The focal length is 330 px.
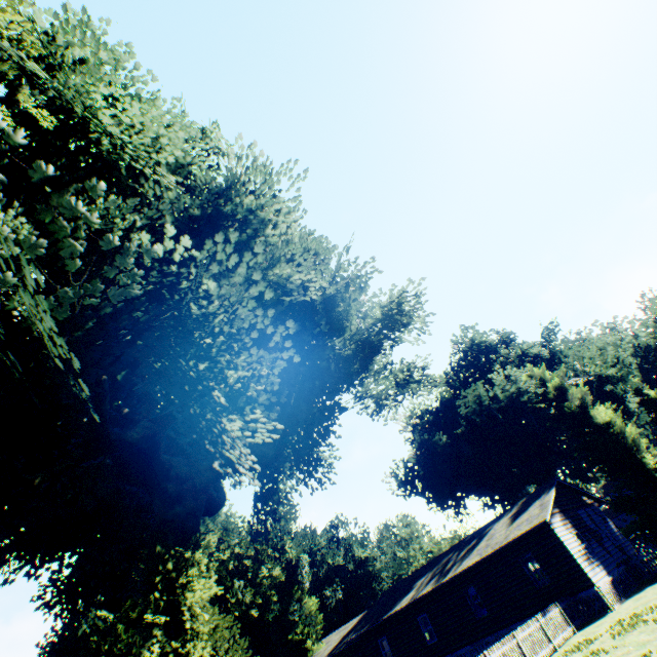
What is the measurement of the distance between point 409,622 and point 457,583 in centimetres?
587

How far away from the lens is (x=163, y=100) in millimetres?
19156

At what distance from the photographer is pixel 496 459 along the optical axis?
36.5 m

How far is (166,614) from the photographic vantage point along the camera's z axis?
402 inches

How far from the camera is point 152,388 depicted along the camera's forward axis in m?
13.4

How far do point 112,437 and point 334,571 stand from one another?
51.9 m

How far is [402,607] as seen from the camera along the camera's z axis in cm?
2480

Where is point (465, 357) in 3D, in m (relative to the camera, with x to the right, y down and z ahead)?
(19.23, 4.11, 46.09)

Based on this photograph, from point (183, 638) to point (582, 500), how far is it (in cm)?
2880

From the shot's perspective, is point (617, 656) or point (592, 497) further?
point (592, 497)

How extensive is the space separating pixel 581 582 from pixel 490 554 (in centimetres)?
464

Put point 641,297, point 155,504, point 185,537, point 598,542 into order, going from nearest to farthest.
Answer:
point 185,537 < point 155,504 < point 598,542 < point 641,297

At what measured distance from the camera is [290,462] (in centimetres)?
2959

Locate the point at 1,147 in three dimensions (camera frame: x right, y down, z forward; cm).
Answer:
(-951, -527, 955)

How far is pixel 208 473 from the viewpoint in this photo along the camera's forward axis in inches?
742

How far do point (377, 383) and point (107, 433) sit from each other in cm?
2331

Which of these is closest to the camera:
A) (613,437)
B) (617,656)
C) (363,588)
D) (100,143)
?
(617,656)

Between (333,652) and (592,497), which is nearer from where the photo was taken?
(592,497)

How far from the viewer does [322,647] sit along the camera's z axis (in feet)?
129

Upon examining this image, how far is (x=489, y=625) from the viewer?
21250 mm

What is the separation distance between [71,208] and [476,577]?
29.9m

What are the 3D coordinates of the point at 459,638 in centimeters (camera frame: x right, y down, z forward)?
(894, 2114, 2244)

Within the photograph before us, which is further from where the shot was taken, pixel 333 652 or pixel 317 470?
pixel 333 652
